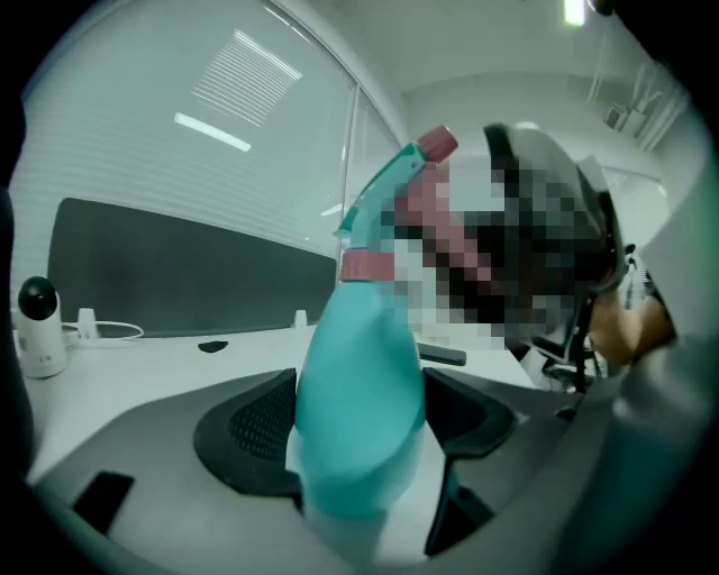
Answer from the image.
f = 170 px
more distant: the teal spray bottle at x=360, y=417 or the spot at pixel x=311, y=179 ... The spot at pixel x=311, y=179
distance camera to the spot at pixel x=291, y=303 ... 50.7 cm
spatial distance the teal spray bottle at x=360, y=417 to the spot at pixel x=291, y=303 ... 49.8 cm
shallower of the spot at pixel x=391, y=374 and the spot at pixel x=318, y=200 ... The spot at pixel x=391, y=374
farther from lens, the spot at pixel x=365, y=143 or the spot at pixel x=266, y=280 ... The spot at pixel x=365, y=143
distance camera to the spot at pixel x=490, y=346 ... 38.9 cm
